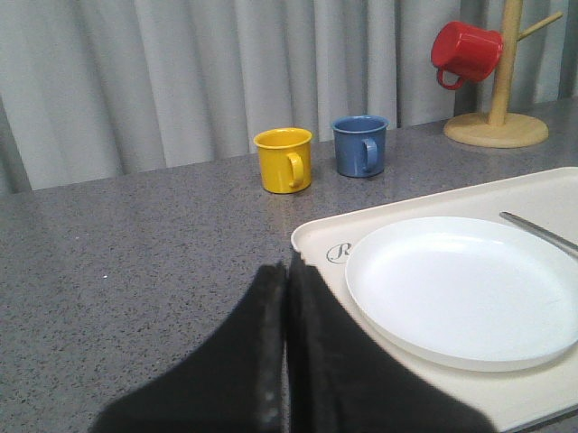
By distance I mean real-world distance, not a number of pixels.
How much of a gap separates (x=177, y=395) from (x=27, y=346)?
1.205ft

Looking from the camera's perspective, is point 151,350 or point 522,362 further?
point 151,350

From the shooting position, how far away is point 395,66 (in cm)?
75.8

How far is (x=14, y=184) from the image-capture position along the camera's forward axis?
2.215 ft

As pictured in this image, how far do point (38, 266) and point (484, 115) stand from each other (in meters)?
0.711

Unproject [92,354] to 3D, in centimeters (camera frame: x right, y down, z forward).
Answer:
(-15.2, 12.2, 34.5)

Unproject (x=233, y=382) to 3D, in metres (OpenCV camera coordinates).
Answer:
(-0.008, 0.028, 0.066)

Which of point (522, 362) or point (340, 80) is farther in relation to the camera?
point (340, 80)

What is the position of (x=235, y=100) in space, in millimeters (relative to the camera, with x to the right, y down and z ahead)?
(-87, -154, 710)

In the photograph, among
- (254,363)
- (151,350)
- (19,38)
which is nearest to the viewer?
(254,363)

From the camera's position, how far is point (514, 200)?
1.664ft

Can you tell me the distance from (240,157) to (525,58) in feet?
1.763

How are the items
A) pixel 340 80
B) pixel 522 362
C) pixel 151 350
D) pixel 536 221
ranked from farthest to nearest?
1. pixel 340 80
2. pixel 536 221
3. pixel 151 350
4. pixel 522 362

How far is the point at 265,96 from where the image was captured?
0.710 meters

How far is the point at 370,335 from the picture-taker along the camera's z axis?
1.132 ft

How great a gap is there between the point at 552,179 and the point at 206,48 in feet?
1.648

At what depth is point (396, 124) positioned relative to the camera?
806 millimetres

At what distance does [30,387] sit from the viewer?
0.320m

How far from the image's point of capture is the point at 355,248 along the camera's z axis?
411 millimetres

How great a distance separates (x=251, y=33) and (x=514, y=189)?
1.386 feet

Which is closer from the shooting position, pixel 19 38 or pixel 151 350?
pixel 151 350

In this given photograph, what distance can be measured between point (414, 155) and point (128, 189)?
424mm

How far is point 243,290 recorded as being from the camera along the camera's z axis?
1.346 feet
